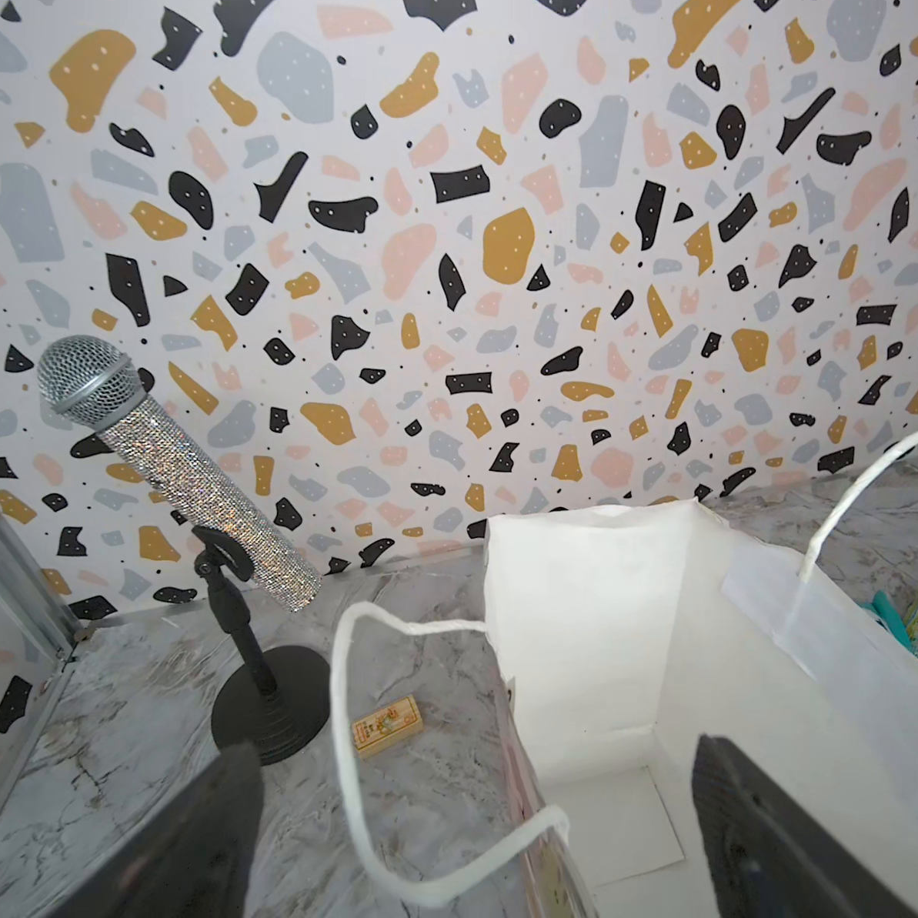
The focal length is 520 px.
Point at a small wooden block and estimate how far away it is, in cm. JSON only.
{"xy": [378, 730], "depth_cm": 45.9}
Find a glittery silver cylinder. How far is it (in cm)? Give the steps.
Position in the image: (148, 438)
Edge pixels: (124, 416), (316, 593)
Apparent span = √((316 − 124)² + (593 − 416)²) = 261 px
True span ≈ 18.0 cm
Distance = focal length × true span ÷ apparent span = 520 × 18.0 ÷ 261 = 35.9 cm
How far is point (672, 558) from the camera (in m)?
0.306
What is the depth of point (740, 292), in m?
0.578
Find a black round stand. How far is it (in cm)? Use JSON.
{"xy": [271, 708], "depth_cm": 48.0}
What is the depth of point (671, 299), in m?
0.569
